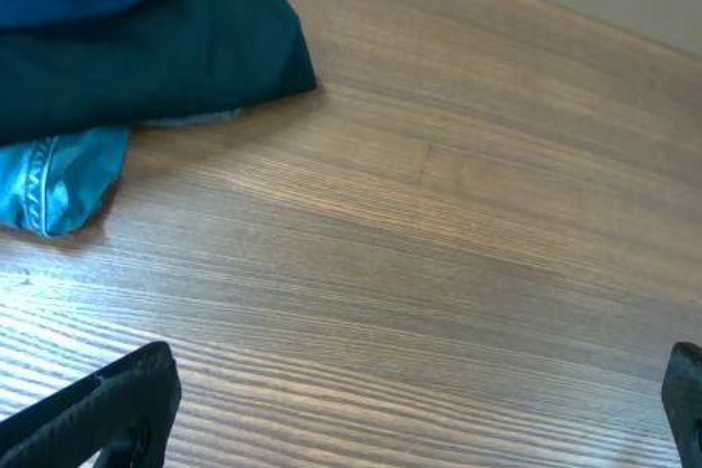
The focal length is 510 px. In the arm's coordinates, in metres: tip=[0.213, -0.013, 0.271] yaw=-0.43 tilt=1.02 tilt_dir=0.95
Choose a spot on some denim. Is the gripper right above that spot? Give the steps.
Denim: at (36, 182)
Going straight down, the gripper lands at: (295, 449)
Gap right in the image: about -0.181 m
Gap up in the image: about 0.141 m
Image right, in the arm's axes = (cos(yaw), sin(yaw)) = (cos(-0.43), sin(-0.43)) = (0.909, -0.417)
Image up, in the arm's axes = (-sin(yaw), cos(yaw)) = (0.417, 0.909)
Move = gap right * image right + gap up * image up = -0.181 * (0.909, -0.417) + 0.141 * (0.417, 0.909) = (-0.106, 0.204) m
New position = tip + move = (0.213, -0.013) + (-0.106, 0.204) = (0.107, 0.191) m
Distance to move = sqrt((-0.106)^2 + 0.204^2) = 0.230 m
Lined up (within 0.02 m)? 0.230 >= 0.02, so no
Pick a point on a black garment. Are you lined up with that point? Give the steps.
Black garment: at (117, 36)
Going straight down, the gripper lands at: (295, 449)
Gap right in the image: about -0.157 m
Gap up in the image: about 0.240 m
Image right, in the arm's axes = (cos(yaw), sin(yaw)) = (cos(-0.43), sin(-0.43)) = (0.909, -0.417)
Image up, in the arm's axes = (-sin(yaw), cos(yaw)) = (0.417, 0.909)
Move = gap right * image right + gap up * image up = -0.157 * (0.909, -0.417) + 0.240 * (0.417, 0.909) = (-0.043, 0.284) m
New position = tip + move = (0.213, -0.013) + (-0.043, 0.284) = (0.170, 0.271) m
Distance to move = sqrt((-0.043)^2 + 0.284^2) = 0.287 m
Lined up (within 0.02 m)? 0.287 >= 0.02, so no
